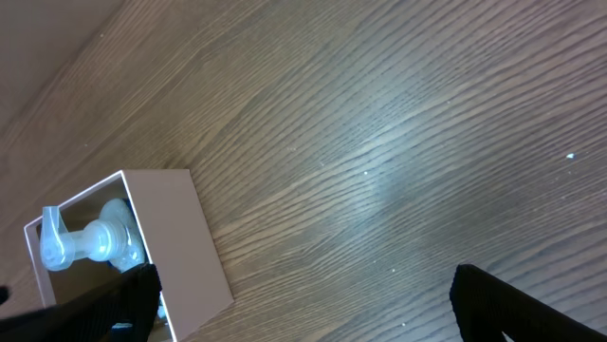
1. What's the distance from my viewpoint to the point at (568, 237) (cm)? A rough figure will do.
27 cm.
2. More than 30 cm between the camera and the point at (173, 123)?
Yes.
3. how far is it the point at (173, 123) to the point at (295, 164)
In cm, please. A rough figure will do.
19 cm.
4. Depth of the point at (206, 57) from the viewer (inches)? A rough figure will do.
16 in.
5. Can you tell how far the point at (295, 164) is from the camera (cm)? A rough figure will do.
37 cm.
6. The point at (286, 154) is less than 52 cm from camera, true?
Yes.
